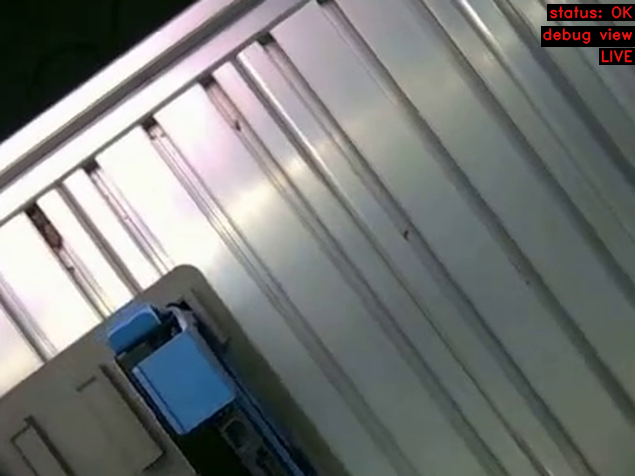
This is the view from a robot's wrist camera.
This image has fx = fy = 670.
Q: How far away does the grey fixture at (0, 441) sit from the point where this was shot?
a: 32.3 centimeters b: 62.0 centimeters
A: a: 32.3 centimeters
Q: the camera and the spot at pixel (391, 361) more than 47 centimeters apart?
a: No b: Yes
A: a: No
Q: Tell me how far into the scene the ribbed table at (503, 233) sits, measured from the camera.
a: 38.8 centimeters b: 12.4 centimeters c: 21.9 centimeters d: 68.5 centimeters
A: a: 38.8 centimeters
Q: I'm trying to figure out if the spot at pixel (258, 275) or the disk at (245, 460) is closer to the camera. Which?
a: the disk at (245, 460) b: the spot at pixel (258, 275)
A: a: the disk at (245, 460)
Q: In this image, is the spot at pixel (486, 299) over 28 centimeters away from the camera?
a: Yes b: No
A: a: Yes
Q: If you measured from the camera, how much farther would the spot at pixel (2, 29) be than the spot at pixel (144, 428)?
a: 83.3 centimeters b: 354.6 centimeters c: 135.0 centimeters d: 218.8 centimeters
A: a: 83.3 centimeters
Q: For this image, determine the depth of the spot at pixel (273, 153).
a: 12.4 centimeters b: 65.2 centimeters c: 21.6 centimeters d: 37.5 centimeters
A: d: 37.5 centimeters
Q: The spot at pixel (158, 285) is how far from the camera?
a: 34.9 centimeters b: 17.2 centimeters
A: a: 34.9 centimeters
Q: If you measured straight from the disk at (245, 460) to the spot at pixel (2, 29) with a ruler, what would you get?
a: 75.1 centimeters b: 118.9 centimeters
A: b: 118.9 centimeters
